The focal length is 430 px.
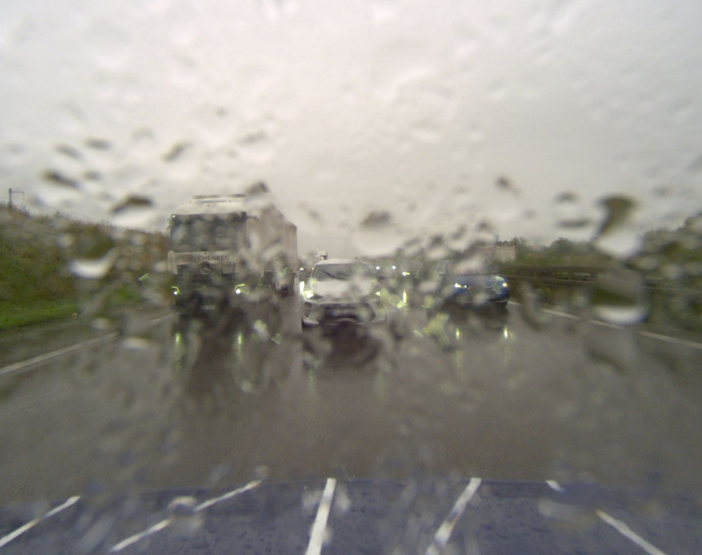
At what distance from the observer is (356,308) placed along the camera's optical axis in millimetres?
9106

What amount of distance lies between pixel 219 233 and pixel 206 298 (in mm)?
2962

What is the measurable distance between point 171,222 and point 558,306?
1234cm

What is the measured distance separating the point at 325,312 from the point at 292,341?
1042 millimetres

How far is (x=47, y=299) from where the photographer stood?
17329 millimetres

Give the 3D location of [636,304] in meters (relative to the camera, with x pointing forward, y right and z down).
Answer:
(10.60, 6.78, 0.63)

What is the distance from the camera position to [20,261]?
18.8 metres

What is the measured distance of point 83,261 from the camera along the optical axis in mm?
21934

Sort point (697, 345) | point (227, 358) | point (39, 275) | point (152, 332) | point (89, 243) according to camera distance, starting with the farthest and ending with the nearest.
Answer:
point (89, 243) → point (39, 275) → point (152, 332) → point (697, 345) → point (227, 358)

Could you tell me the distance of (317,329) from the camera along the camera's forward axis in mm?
8634

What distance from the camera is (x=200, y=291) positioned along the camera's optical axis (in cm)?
1244

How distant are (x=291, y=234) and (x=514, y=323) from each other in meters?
15.7

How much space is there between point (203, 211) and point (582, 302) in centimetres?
1118

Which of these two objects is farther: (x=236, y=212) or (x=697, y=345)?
(x=236, y=212)

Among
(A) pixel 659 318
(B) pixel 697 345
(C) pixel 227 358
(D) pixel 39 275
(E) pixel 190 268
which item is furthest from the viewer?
(D) pixel 39 275

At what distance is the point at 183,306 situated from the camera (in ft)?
40.4

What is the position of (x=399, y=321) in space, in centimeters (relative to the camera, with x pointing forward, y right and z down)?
(1145, 122, 114)

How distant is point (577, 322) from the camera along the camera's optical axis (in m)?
10.7

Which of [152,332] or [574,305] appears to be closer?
[152,332]

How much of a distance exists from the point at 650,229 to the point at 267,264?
5484 cm

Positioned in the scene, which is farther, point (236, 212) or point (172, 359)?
point (236, 212)

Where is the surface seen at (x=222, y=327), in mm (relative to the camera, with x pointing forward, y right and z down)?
(11056, -3399, 1302)

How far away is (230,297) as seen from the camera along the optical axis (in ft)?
40.7
